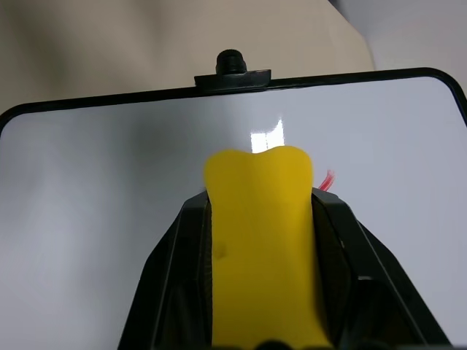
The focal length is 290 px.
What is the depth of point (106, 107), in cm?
11.2
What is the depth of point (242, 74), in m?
0.115
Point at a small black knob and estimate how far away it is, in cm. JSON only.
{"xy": [230, 63], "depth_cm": 11.5}
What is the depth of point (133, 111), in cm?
11.2
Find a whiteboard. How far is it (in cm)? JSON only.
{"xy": [98, 180], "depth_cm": 10.5}
